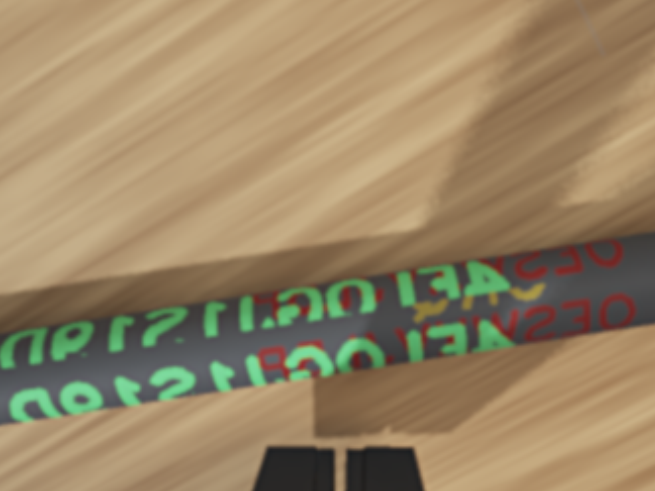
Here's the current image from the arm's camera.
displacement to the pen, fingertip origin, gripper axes Left by 0.7 centimeters, then up by 1.8 centimeters, then back by 0.1 centimeters
